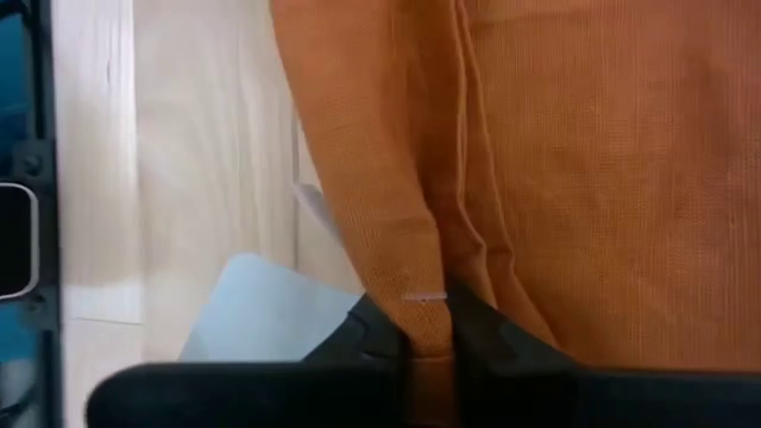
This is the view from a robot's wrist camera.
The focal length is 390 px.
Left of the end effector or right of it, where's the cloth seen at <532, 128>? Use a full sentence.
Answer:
The cloth seen at <532, 128> is positioned to the gripper's right.
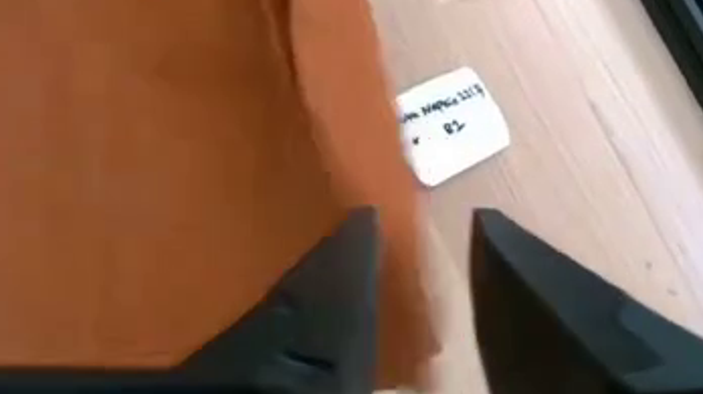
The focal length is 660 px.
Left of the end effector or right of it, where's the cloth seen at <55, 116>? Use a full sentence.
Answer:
The cloth seen at <55, 116> is positioned to the gripper's left.
